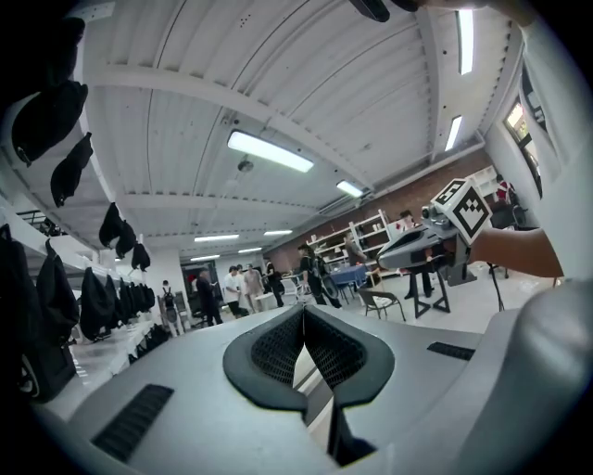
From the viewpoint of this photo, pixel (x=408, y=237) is 9 inches away.
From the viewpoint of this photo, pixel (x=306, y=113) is 55 inches away.
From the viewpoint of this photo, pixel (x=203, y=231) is 146 inches away.
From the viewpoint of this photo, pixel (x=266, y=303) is 150 inches away.
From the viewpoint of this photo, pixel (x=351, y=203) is 175 inches away.
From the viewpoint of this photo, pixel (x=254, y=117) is 43 inches away.
